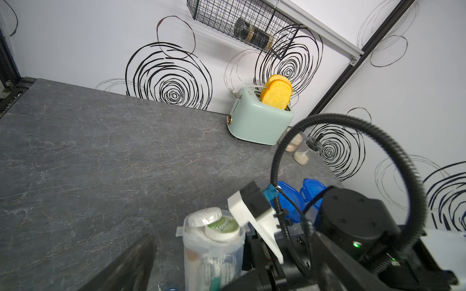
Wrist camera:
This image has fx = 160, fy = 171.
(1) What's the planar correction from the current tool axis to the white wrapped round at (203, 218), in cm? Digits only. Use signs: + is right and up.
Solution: [-3.3, -7.0]
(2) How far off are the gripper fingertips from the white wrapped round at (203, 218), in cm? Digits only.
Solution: 10.7
